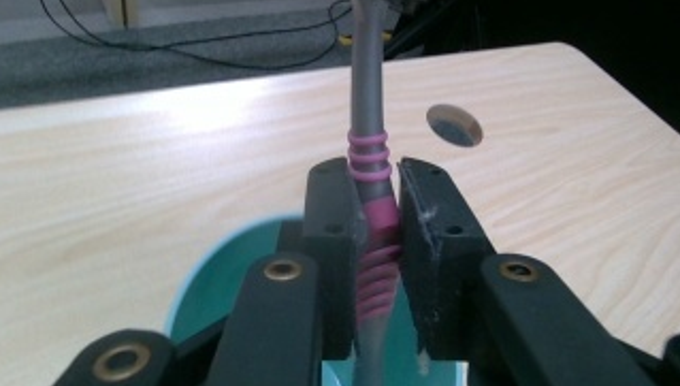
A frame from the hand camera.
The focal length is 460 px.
- true distance the spot at (13, 22) to the teal cup @ (207, 291) (cm): 148.1
- the spot at (614, 239) ↔ the spot at (41, 139) distance (cm): 39.2
- the grey toothbrush @ (371, 92) depth value (cm): 9.4
- camera range to the teal cup @ (207, 291) (cm): 14.7
- closer to camera (the spot at (13, 22) vs the spot at (175, 7)): spot at (13, 22)
- the spot at (508, 229) camera distance (cm): 32.2
